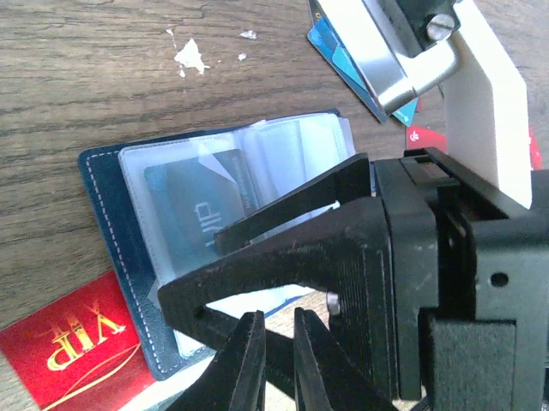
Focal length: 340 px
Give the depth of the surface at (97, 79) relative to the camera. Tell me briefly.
From the viewpoint of this photo, the surface at (97, 79) is 6.0 in away.
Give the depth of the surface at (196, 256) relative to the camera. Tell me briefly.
From the viewpoint of this photo, the surface at (196, 256) is 6.0 in away.
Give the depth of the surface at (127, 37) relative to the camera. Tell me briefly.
From the viewpoint of this photo, the surface at (127, 37) is 6.3 in away.
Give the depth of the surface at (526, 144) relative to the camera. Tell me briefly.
From the viewpoint of this photo, the surface at (526, 144) is 3.2 in away.
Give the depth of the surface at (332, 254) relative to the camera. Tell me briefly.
From the viewpoint of this photo, the surface at (332, 254) is 2.9 in away.
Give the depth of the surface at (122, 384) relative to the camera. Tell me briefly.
From the viewpoint of this photo, the surface at (122, 384) is 5.6 in away.
